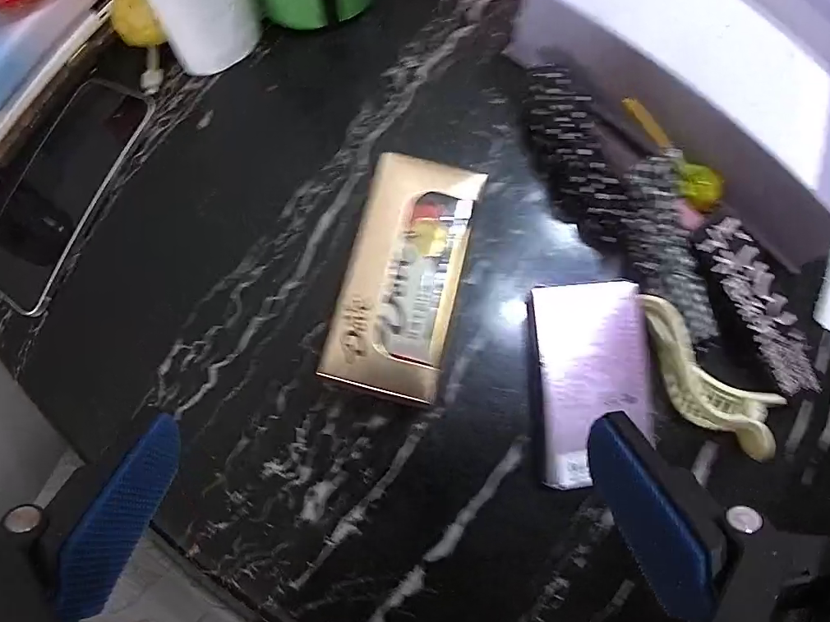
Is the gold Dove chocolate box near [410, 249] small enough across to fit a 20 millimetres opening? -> no
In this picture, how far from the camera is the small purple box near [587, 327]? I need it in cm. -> 21.1
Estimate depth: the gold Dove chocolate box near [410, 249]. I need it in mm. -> 201
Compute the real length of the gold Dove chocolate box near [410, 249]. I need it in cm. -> 9.8
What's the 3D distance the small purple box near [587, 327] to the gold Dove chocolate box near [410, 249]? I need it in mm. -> 89
